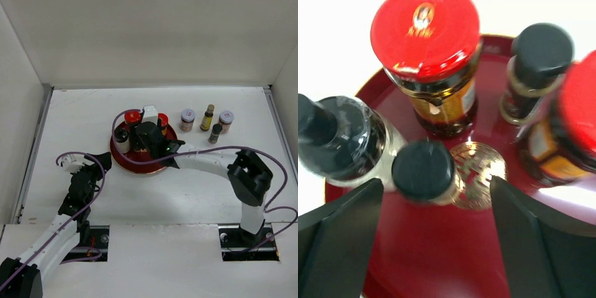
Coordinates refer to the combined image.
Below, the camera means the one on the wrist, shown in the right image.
In the gripper's forward direction, the gap from the tips to the gold emblem near (x=483, y=177) measures 5.9 cm.
Distance from the claw tips to the small black-capped bottle near (x=422, y=168) is estimated at 1.2 cm.
Relative to the jaws, the side-to-side position of the gold emblem near (x=483, y=177) is 4.6 cm right.
